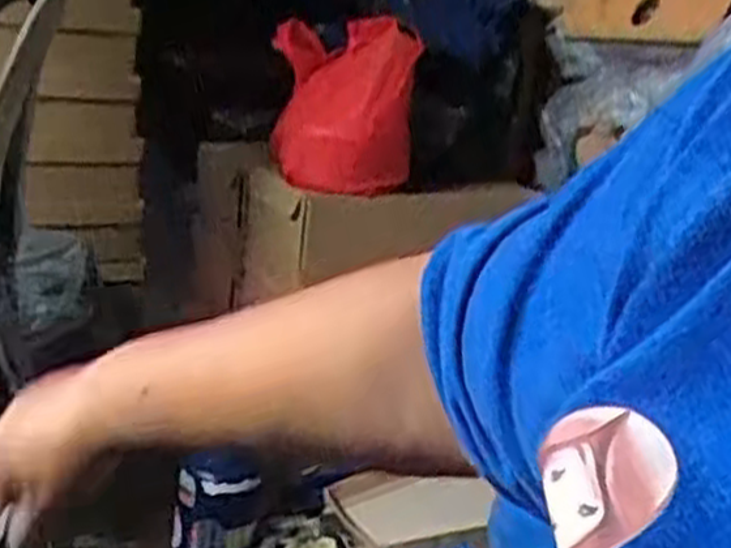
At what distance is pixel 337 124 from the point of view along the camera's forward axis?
3.411 ft

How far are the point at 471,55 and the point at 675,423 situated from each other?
0.990 meters

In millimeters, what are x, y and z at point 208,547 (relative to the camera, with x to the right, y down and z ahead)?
(-164, 284, 1072)

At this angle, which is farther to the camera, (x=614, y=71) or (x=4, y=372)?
(x=614, y=71)

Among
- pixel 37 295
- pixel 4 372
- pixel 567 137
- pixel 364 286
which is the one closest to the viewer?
pixel 364 286

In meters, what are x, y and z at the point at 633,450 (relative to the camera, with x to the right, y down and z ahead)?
(0.056, 0.037, 0.217)

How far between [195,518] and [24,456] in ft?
1.932

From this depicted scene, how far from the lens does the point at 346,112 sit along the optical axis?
1.040 meters

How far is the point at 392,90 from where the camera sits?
106.9 centimetres

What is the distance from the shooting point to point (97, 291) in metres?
1.871

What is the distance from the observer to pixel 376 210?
1.125m

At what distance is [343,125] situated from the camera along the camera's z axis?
1.041 m

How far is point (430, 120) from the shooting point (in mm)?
1139

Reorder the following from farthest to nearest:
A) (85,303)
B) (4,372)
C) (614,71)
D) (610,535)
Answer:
(85,303) > (614,71) > (4,372) > (610,535)

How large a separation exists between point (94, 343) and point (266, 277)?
0.588 meters

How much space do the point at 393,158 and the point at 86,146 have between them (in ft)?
3.828

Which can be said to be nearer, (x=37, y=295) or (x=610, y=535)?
(x=610, y=535)

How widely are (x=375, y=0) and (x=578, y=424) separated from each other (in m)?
2.178

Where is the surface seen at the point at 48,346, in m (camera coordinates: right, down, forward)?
(-0.463, 0.106, 1.503)

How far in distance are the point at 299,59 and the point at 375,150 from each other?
0.149m

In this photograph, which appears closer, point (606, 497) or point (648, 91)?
point (606, 497)

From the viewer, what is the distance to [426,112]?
1.130 metres

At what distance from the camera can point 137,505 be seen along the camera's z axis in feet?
4.401
